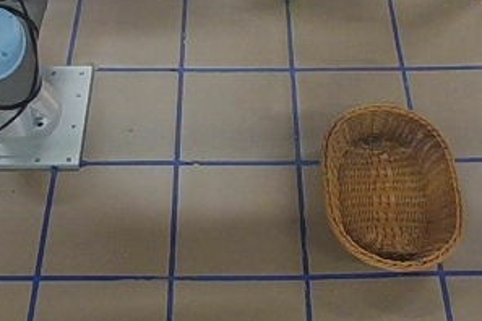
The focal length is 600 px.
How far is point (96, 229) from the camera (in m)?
1.116
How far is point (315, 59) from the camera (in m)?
1.313
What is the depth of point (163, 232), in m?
1.109
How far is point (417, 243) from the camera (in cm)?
107.7
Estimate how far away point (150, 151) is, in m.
1.195
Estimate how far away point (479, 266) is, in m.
1.067
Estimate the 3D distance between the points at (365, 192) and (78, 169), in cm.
55.9
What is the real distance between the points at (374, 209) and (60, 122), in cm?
64.3
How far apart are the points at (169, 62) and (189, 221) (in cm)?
39.5
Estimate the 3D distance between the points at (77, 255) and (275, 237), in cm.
36.2
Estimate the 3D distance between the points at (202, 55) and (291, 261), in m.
0.520
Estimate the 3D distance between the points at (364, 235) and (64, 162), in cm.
59.4
